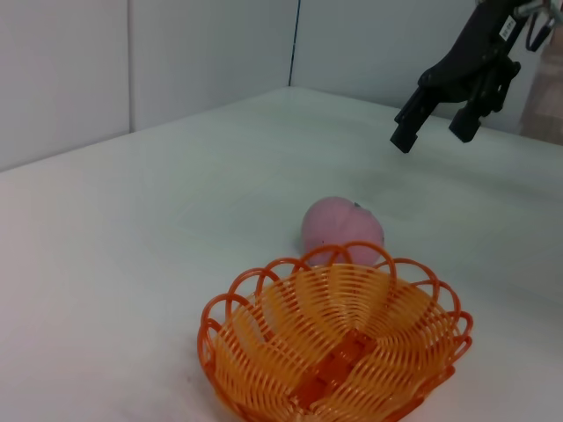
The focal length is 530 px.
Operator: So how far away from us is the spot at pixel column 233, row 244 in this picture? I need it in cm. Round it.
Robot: 42 cm
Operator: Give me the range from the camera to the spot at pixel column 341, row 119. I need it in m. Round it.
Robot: 0.77 m
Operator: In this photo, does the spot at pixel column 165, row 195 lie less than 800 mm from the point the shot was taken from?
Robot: Yep
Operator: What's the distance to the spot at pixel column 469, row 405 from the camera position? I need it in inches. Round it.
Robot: 12 in
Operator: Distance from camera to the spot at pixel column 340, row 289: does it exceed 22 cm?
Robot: Yep
